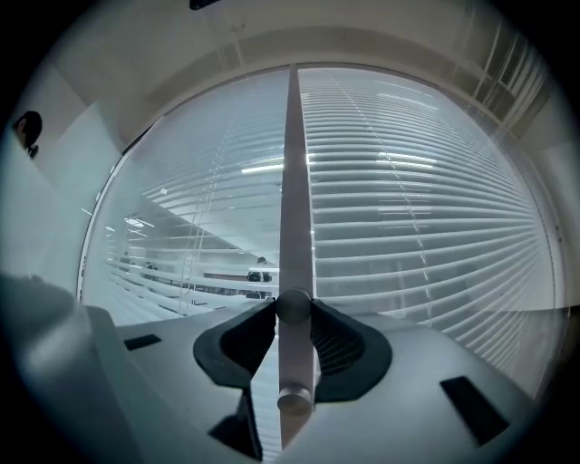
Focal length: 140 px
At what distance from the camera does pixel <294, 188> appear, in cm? Approximately 15.4 cm.
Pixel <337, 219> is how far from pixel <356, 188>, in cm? Approximately 4.8 cm.
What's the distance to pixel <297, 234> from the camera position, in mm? Approximately 134 mm.
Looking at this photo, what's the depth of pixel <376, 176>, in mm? Approximately 160 mm.
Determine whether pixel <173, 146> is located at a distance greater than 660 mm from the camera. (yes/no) No.
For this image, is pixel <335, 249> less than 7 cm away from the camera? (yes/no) No.
